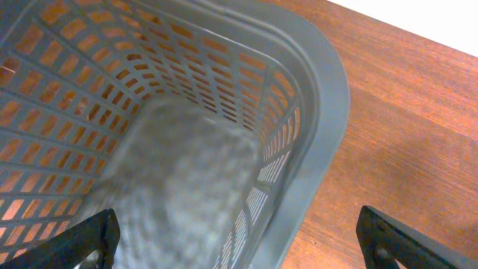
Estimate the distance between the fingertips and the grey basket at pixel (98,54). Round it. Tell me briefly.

roughly 31 centimetres

